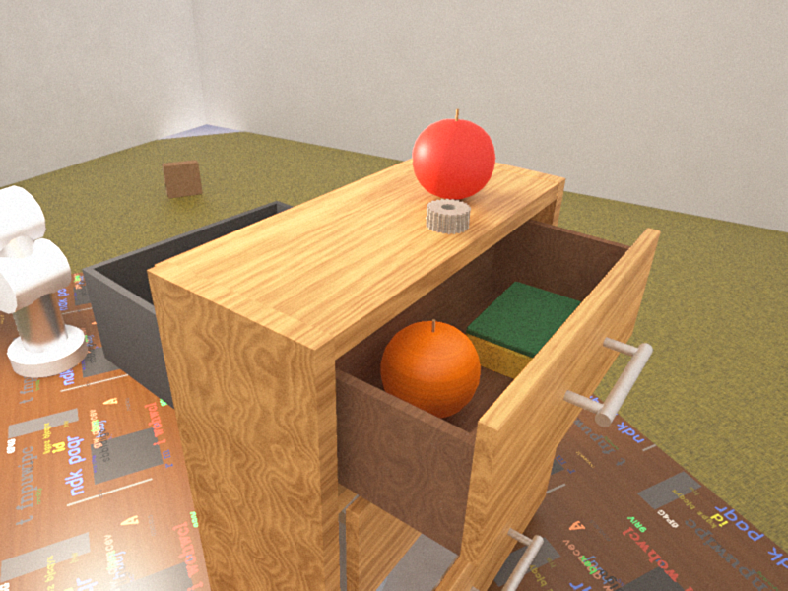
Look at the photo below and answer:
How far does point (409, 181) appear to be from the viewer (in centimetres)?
58.3

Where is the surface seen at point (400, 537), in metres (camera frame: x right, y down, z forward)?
(0.005, 0.205, 0.507)

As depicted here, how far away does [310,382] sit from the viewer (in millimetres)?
349

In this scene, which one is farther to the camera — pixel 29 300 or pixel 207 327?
pixel 29 300

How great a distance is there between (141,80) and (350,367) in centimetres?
505.0

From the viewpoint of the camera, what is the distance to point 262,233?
0.467 meters

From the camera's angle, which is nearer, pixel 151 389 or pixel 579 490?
pixel 579 490

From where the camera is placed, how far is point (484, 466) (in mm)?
329

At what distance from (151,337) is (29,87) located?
13.227ft

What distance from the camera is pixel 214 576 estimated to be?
1.861 ft

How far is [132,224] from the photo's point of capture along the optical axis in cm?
354.3

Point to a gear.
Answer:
(447, 216)

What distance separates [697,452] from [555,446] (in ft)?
6.201

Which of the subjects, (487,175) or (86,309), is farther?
(86,309)

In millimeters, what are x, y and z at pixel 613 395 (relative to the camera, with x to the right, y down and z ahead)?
(154, 70, 420)

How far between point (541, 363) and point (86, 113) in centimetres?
488.7

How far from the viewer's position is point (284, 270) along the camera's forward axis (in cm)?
41.6

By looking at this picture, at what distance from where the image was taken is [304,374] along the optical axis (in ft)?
1.147
